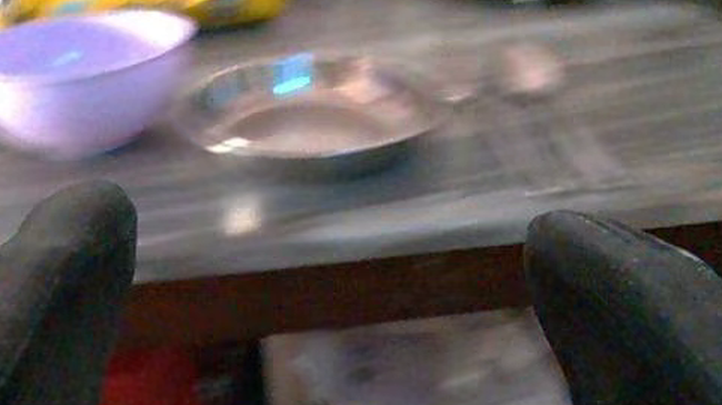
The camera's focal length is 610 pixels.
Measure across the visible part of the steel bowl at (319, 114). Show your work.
Real span ≈ 15.3 cm
Edges: (178, 107), (437, 121)
Apparent span = √((437 − 178)² + (121 − 107)²) = 259 px
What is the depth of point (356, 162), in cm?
31.6
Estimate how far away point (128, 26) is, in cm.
42.1
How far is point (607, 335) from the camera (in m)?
0.077
